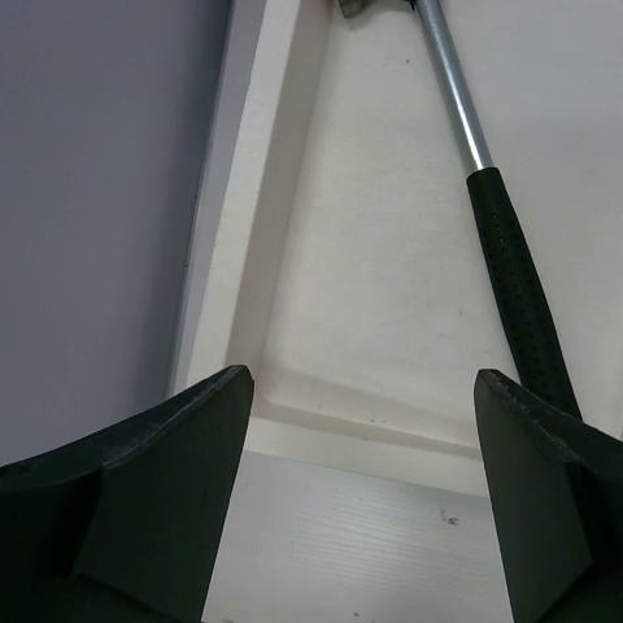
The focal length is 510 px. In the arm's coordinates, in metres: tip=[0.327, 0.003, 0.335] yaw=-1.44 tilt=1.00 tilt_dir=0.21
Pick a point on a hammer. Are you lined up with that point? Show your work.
Hammer: at (528, 323)
Going straight down, the gripper lands at: (389, 378)
Gap right in the image ≈ 0.058 m
Gap up in the image ≈ 0.023 m
Image right, in the arm's axes = (cos(yaw), sin(yaw)) = (cos(-1.44), sin(-1.44)) = (0.130, -0.991)
Image up, in the arm's axes = (-sin(yaw), cos(yaw)) = (0.991, 0.130)
Move = gap right × image right + gap up × image up = 0.058 × (0.130, -0.991) + 0.023 × (0.991, 0.130) = (0.030, -0.054) m
Goal = tip + move = (0.327, 0.003) + (0.030, -0.054) = (0.357, -0.051) m
Length of the move = √(0.030² + (-0.054)²) = 0.062 m
Lined up (within 0.02 m)? 0.062 ≥ 0.02, so no
